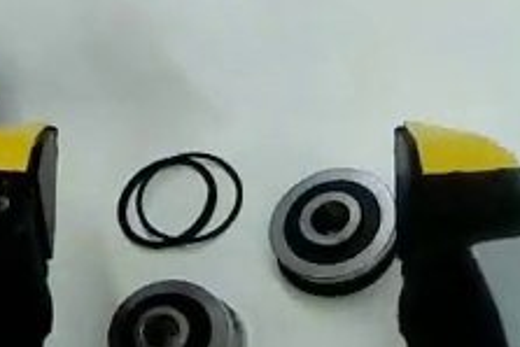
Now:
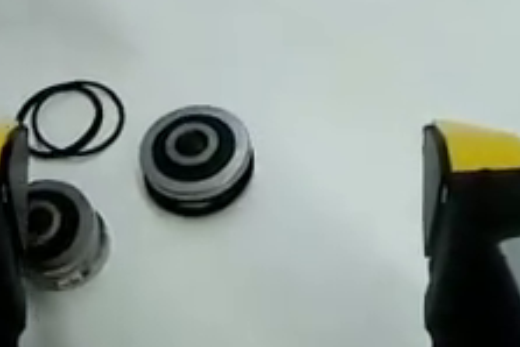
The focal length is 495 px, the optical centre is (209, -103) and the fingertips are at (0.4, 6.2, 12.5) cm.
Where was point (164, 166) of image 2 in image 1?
[300, 247]
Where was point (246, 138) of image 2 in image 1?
[389, 201]
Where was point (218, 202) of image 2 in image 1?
[365, 278]
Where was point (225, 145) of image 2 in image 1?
[369, 215]
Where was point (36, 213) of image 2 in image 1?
[157, 321]
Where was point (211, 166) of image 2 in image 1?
[355, 242]
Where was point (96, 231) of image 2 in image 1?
[231, 330]
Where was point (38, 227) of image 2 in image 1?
[162, 337]
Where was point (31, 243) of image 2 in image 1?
out of view
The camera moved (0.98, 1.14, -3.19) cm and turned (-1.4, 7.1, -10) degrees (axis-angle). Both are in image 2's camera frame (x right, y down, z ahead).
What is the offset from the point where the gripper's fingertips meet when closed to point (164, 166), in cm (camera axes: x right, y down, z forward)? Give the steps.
Match in image 1: (300, 247)
Lens distortion: too large to triangulate
Estimated depth ≈ 16.1 cm
Right of the camera ≈ -1.6 cm
Down from the camera ≈ 9.8 cm
From the fingertips = (right, down, depth) - fingertips = (-1.6, 9.8, 16.1) - (0.4, 6.2, 12.5) = (-2.0, 3.6, 3.6) cm
Would the fingertips close on that exact spot? no
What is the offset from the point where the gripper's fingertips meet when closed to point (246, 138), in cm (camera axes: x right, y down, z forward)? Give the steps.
Match in image 1: (389, 201)
Lens distortion: too large to triangulate
Estimated depth ≈ 16.5 cm
Right of the camera ≈ 1.3 cm
Down from the camera ≈ 8.8 cm
From the fingertips = (right, down, depth) - fingertips = (1.3, 8.8, 16.5) - (0.4, 6.2, 12.5) = (0.9, 2.6, 4.0) cm
Would the fingertips close on that exact spot? no
